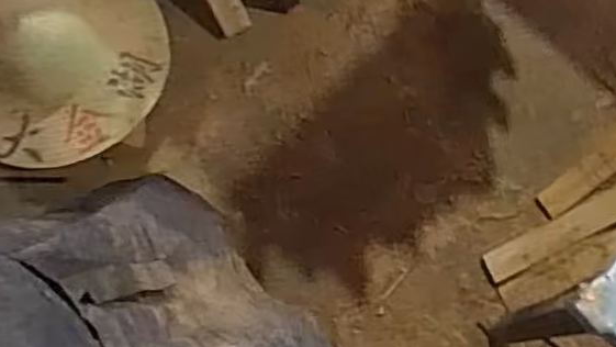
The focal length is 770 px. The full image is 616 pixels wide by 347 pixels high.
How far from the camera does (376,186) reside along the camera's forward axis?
5.012 ft

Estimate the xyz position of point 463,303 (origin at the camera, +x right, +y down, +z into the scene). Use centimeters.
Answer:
(29.6, 24.7, 143.5)

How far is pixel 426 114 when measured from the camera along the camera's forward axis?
155.9 cm

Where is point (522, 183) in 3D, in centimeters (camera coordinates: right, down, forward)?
(42.7, 2.1, 150.2)

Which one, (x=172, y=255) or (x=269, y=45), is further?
(x=269, y=45)

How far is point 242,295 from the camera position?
994 millimetres

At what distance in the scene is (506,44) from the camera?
158.7cm

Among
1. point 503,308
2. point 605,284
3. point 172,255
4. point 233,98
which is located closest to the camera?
point 605,284

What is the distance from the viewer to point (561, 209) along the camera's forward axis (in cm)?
147.2

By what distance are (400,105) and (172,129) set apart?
458mm

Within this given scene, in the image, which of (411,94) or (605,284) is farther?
(411,94)

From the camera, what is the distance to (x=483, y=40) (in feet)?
5.210

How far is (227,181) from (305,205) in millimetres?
160

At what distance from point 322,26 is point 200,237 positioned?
72.6 centimetres

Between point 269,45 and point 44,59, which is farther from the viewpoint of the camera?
point 269,45

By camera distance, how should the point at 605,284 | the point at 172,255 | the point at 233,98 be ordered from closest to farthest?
1. the point at 605,284
2. the point at 172,255
3. the point at 233,98

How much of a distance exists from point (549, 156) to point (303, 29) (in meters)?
0.563

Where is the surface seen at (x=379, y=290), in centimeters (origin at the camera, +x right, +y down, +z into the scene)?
(13.7, 22.4, 146.5)

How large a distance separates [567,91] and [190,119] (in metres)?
0.767

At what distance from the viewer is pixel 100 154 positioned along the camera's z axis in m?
1.479

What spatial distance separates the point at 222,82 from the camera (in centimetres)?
157.4

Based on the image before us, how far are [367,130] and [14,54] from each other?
66.3cm

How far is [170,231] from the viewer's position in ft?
2.976
